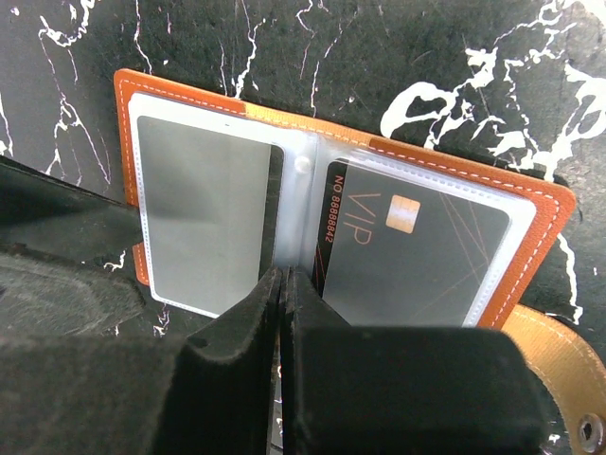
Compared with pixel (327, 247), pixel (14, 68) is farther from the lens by 3.5 cm.
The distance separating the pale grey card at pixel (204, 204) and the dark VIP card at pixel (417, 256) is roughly 8.0 cm.
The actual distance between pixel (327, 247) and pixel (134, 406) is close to 10.2 cm.
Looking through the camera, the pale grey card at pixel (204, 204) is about 14.3 cm away.
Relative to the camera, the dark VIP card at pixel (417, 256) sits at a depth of 11.7 cm.
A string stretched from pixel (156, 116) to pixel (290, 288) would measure 7.8 cm.
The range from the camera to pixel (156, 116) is 13.2 cm.
